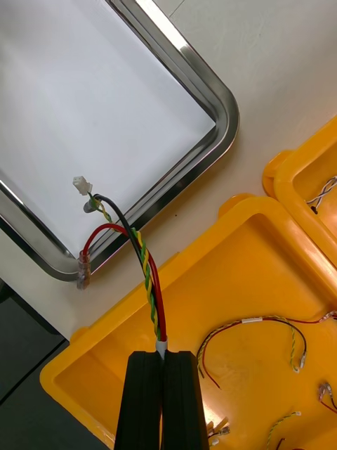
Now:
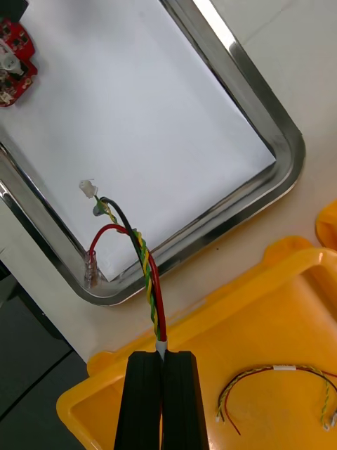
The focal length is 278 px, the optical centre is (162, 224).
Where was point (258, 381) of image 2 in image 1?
[229, 336]
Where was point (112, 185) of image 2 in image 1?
[68, 165]
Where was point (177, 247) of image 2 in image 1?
[135, 216]
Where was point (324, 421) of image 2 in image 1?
[293, 364]
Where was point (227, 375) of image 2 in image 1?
[200, 334]
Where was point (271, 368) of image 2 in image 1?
[240, 322]
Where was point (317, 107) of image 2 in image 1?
[248, 68]
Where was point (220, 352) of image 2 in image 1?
[191, 313]
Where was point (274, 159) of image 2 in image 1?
[214, 123]
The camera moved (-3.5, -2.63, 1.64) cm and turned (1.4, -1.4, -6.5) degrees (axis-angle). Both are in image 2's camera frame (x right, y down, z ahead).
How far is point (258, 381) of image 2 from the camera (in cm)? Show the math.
In image 1: (229, 336)
Lens distortion: small
Without the rotation = (229, 336) rotated by (-1.4, 1.4, 6.5) degrees = (223, 352)
Shift in x = 223 - 258 = -35 px
Pixels from centre = 223 - 162 = 61 px
Depth = (focal length · move right - pixels from centre · move ahead) / shift = (278 · (-3.5) - 61 · 1.64) / (-35) = (-973 - 100.04) / (-35) = -1073.04 / (-35) = 30.7 cm
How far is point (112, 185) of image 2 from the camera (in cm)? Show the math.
In image 1: (68, 165)
Lens distortion: small
Without the rotation = (68, 165) rotated by (-1.4, 1.4, 6.5) degrees = (83, 163)
Shift in x = 83 - 112 = -29 px
Pixels from centre = 83 - 162 = -79 px
Depth = (focal length · move right - pixels from centre · move ahead) / shift = (278 · (-3.5) - (-79) · 1.64) / (-29) = (-973 - (-129.56)) / (-29) = -843.44 / (-29) = 29.1 cm
